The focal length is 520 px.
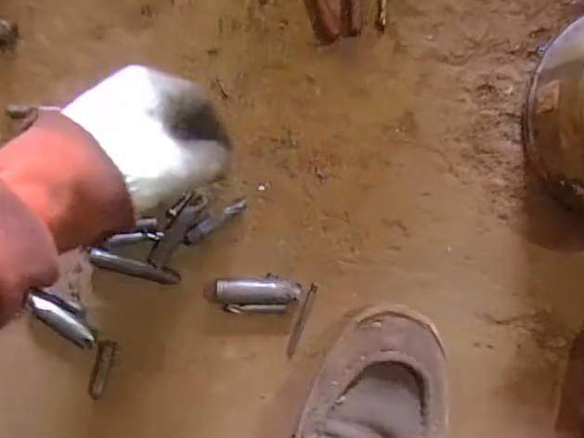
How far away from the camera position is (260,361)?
444 millimetres

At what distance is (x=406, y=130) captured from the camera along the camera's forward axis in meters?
0.43

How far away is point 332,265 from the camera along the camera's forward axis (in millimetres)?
443

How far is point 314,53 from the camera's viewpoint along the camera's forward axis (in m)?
0.42

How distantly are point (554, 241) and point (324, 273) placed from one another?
0.661 ft

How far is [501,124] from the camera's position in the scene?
435 millimetres

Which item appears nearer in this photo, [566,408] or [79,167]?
[79,167]

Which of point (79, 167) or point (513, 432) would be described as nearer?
point (79, 167)

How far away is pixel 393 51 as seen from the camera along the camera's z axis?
0.42 meters

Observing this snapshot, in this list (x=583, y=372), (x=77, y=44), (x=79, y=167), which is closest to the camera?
(x=79, y=167)

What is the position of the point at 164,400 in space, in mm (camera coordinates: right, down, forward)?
(-108, 154, 451)

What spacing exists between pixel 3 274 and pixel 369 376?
0.856ft

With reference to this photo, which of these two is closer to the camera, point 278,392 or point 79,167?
point 79,167

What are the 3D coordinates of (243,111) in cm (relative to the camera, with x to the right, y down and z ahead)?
(-3.9, -8.8, 42.9)

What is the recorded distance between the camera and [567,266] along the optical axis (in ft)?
1.47

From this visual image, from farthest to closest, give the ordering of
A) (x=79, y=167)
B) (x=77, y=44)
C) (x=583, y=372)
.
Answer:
(x=583, y=372) > (x=77, y=44) > (x=79, y=167)

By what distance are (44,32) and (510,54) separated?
37.3 centimetres

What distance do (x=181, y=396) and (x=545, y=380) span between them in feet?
1.05

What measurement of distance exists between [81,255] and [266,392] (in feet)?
0.62

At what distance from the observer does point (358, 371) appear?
1.287 feet

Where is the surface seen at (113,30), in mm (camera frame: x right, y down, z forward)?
(-139, -148, 415)

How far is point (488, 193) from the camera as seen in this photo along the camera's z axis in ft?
1.45

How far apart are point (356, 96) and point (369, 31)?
0.173ft
